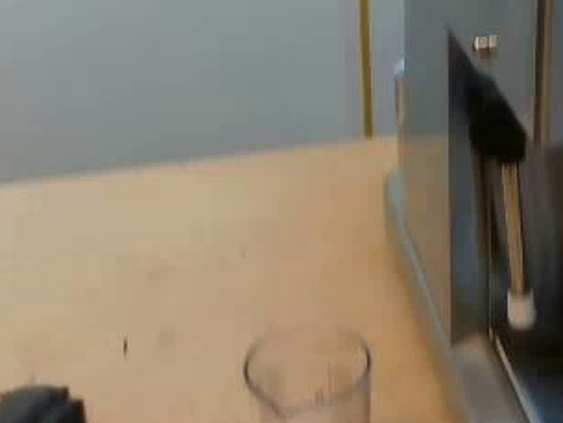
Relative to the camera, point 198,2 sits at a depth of 4 feet.
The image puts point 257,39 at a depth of 4 feet.
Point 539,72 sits 1 foot from the camera.
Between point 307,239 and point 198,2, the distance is 2 feet.
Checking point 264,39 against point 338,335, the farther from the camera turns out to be point 264,39.
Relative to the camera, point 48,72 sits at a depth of 4 feet.
